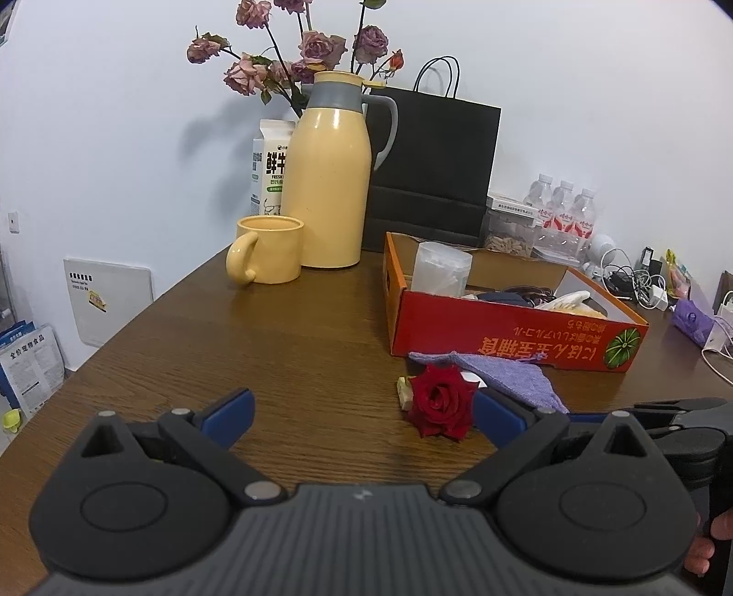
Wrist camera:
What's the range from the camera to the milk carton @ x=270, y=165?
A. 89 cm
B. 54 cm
B.

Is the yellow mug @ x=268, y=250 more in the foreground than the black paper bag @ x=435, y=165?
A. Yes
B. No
A.

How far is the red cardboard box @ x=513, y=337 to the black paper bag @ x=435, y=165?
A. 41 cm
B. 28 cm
A.

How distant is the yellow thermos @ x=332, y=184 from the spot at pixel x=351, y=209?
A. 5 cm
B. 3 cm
A.

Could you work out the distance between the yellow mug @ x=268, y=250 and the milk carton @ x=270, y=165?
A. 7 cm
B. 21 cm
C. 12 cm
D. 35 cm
B.

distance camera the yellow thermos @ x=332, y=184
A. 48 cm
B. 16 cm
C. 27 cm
A.

